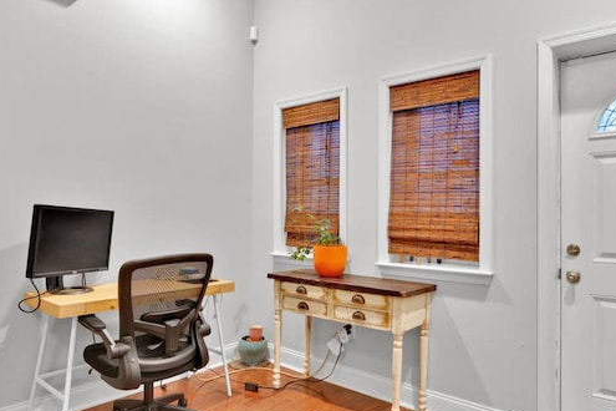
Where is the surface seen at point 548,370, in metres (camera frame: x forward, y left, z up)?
(2.33, -1.28, -0.87)

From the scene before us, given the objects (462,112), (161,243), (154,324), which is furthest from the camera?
(161,243)

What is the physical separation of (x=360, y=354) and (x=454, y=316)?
0.79 m

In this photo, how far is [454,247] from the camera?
9.04 feet

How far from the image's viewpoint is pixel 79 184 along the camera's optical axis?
299cm

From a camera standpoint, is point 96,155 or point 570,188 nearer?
point 570,188

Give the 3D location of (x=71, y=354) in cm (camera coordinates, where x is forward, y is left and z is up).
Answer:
(240, 121, -77)

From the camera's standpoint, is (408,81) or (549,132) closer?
(549,132)

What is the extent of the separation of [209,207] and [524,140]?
2345mm

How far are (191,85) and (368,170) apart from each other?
1.53 m

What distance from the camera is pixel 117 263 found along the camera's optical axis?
10.3 feet

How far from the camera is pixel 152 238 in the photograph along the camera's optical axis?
3335mm

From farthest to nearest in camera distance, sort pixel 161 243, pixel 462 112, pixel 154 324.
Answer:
1. pixel 161 243
2. pixel 462 112
3. pixel 154 324

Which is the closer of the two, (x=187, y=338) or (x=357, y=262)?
(x=187, y=338)

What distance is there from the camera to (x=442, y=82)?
2838 millimetres

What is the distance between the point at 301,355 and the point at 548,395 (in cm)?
181

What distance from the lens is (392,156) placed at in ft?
10.1

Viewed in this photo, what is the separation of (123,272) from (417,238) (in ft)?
5.68

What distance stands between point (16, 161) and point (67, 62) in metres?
0.69

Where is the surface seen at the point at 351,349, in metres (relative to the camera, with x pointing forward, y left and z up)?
(3.21, -0.31, -1.02)

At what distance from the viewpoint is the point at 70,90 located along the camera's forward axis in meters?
2.97

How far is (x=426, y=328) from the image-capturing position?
109 inches

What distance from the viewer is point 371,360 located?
122 inches
